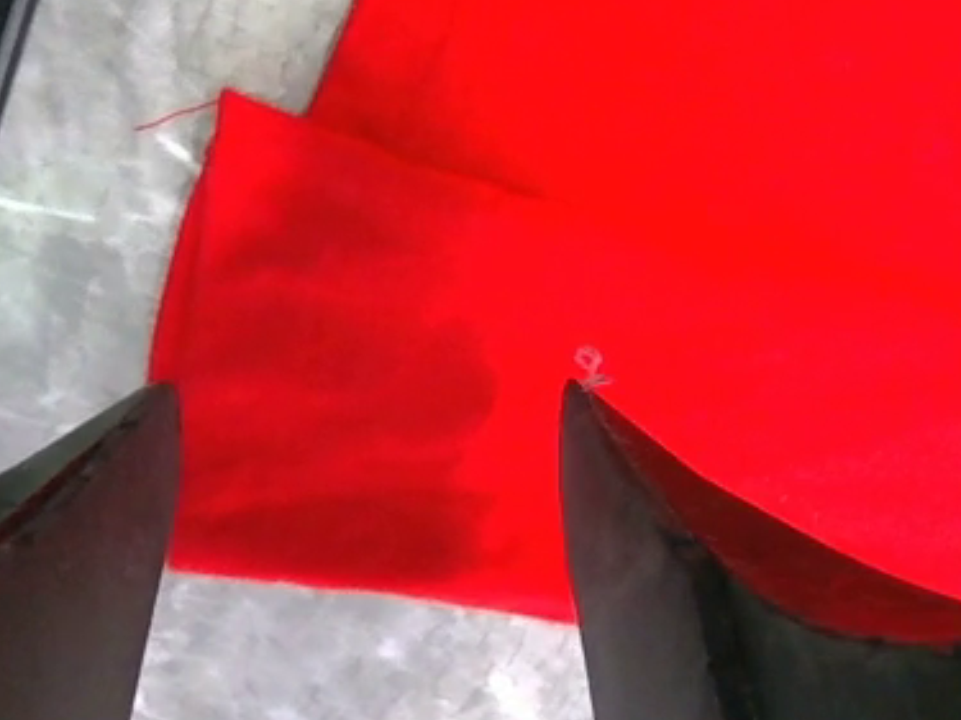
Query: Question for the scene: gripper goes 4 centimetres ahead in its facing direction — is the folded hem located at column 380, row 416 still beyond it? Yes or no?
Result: no
